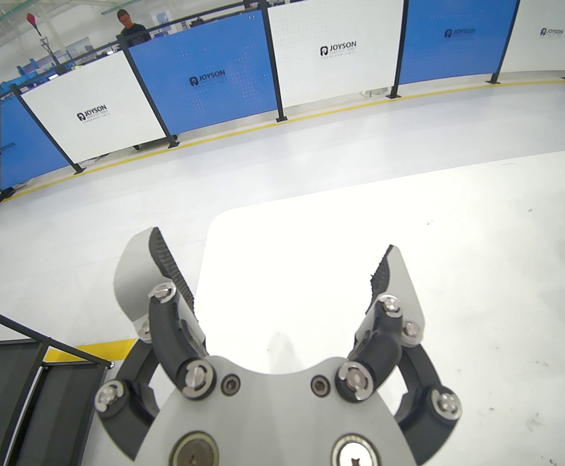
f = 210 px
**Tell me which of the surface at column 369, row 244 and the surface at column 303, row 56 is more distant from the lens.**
the surface at column 303, row 56

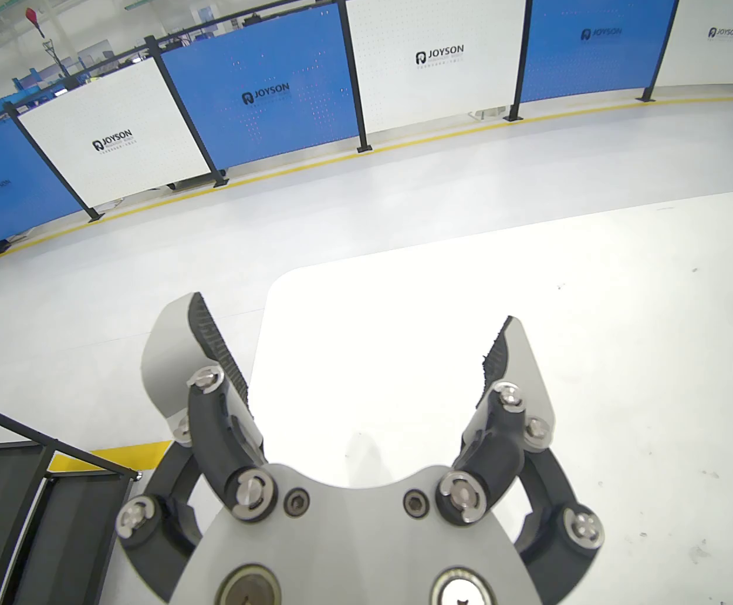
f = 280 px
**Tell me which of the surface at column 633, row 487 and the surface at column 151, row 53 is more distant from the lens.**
the surface at column 151, row 53

